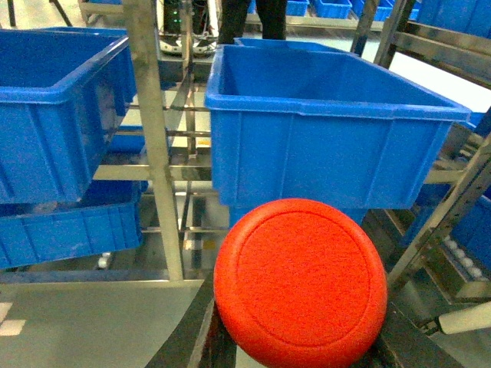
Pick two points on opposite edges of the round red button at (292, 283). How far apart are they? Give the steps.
Actual size ≈ 3.8 cm
Edge pixels: (213, 283), (386, 283)
Size in the image = 386 − 213 = 173 px
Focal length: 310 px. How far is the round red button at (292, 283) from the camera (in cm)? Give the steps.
Depth = focal length × actual size / size in the image = 310 × 3.8 / 173 = 6.8 cm
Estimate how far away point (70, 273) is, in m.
0.86
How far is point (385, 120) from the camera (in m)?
0.40
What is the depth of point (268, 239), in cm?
7.0
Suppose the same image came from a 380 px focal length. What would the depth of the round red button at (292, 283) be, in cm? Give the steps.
Depth = focal length × actual size / size in the image = 380 × 3.8 / 173 = 8.3 cm
